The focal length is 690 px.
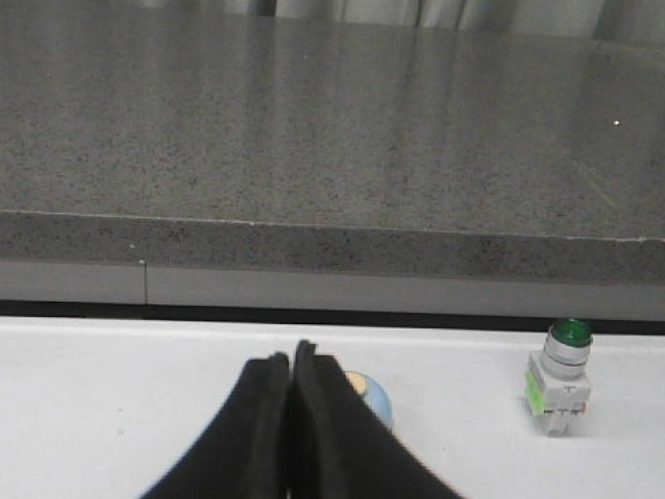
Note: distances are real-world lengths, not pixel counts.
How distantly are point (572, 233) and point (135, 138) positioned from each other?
37.4cm

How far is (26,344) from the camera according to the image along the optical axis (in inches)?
19.80

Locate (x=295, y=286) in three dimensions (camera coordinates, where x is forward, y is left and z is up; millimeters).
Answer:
(549, 30, -30)

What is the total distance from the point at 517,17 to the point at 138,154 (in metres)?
0.829

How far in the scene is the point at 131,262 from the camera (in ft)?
1.696

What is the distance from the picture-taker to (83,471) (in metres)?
0.414

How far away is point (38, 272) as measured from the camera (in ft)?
1.695

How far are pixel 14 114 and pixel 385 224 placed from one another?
36.8 cm

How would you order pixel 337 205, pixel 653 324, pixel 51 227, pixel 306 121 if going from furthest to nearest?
pixel 306 121, pixel 653 324, pixel 337 205, pixel 51 227

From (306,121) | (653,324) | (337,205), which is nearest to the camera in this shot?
(337,205)

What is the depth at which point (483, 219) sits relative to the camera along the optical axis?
0.541 m

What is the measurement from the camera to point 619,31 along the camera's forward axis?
122.9 centimetres

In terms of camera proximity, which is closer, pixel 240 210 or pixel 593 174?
pixel 240 210

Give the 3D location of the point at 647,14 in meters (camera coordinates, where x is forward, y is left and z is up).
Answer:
(1.216, -0.534, 0.399)

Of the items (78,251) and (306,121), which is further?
(306,121)

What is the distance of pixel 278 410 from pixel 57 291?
47.4 centimetres

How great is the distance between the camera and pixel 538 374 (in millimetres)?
474

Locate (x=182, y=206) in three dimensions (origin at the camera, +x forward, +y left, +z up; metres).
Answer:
(0.510, 0.112, 0.032)

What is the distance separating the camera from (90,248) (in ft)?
1.634

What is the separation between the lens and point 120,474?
0.415 m

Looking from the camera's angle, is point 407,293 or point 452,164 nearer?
point 407,293

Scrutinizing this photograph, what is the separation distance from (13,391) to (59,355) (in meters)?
0.043

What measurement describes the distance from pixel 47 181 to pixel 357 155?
0.265 m
